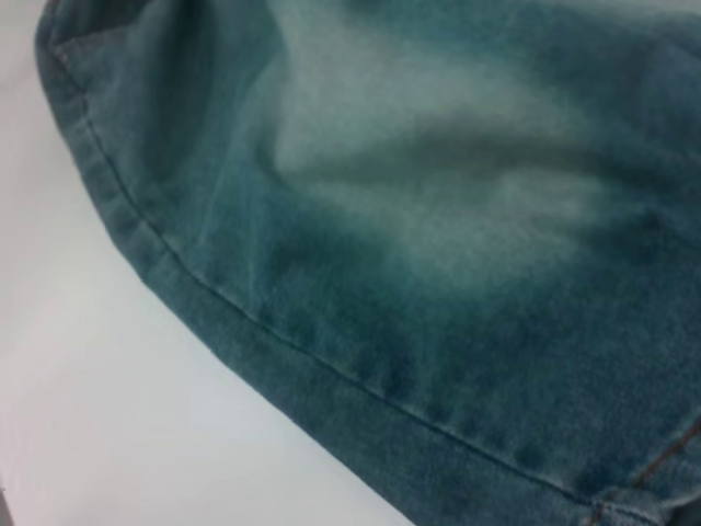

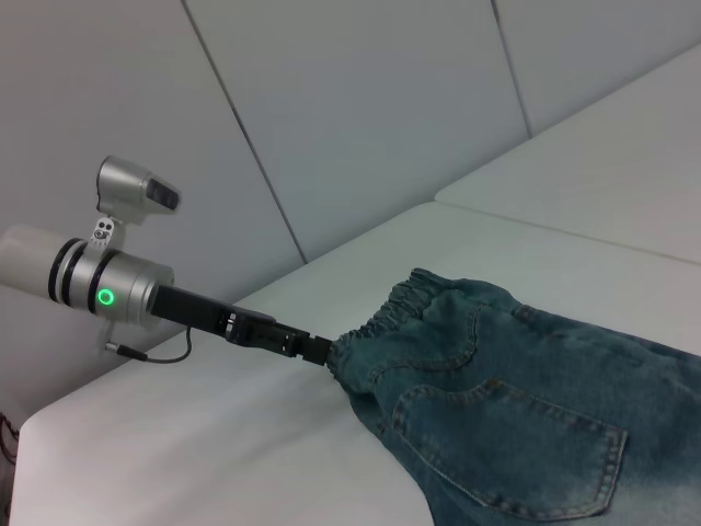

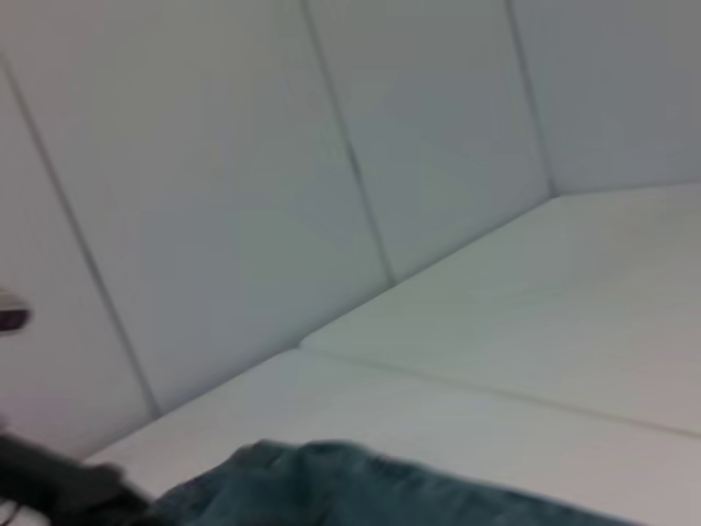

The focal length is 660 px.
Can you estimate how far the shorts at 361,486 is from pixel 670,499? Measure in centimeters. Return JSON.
{"value_cm": 18.7}
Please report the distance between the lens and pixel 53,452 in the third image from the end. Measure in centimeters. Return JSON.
{"value_cm": 30.8}
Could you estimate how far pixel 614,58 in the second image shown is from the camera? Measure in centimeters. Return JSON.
{"value_cm": 96.1}
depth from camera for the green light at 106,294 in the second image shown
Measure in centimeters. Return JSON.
{"value_cm": 45.9}
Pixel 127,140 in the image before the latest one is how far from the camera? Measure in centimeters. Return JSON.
{"value_cm": 74.0}
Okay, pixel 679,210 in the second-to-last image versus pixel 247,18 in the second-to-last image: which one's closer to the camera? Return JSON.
{"value": "pixel 679,210 in the second-to-last image"}
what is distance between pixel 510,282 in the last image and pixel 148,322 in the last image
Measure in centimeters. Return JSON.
{"value_cm": 44.3}
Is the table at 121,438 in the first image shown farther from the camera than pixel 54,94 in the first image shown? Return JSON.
{"value": false}
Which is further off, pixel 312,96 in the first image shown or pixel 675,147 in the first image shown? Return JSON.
{"value": "pixel 312,96 in the first image shown"}
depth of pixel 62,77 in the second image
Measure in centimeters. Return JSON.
{"value_cm": 69.5}
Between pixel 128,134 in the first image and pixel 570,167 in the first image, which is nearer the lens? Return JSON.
{"value": "pixel 570,167 in the first image"}
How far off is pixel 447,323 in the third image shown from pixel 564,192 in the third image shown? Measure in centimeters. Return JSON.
{"value_cm": 44.3}
